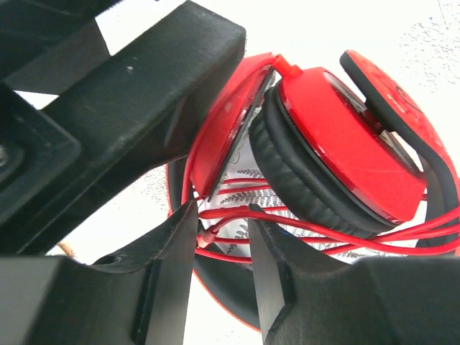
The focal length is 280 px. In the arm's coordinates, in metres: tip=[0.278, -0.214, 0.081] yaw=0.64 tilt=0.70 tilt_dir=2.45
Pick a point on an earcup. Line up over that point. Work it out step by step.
Earcup: pixel (313, 197)
Spot straight below the gripper: (239, 183)
Error right in the picture: about 0.043 m
Error up in the picture: about 0.016 m, ignoring height (the point only appears below the landing spot because of the viewpoint)
Picture right, in the arm's axes = (cos(yaw), sin(yaw)) = (cos(0.64), sin(0.64)) = (0.802, 0.597)
Picture up, in the arm's axes = (-sin(yaw), cos(yaw)) = (-0.597, 0.802)
Move = error right * picture right + error up * picture up = 0.043 * (0.802, 0.597) + 0.016 * (-0.597, 0.802) = (0.025, 0.039) m
New position = tip + move = (0.278, -0.214) + (0.025, 0.039) = (0.303, -0.175) m
Distance to move = sqrt(0.025^2 + 0.039^2) = 0.046 m
Lined up before moving (within 0.02 m)? 0.046 >= 0.02, so no
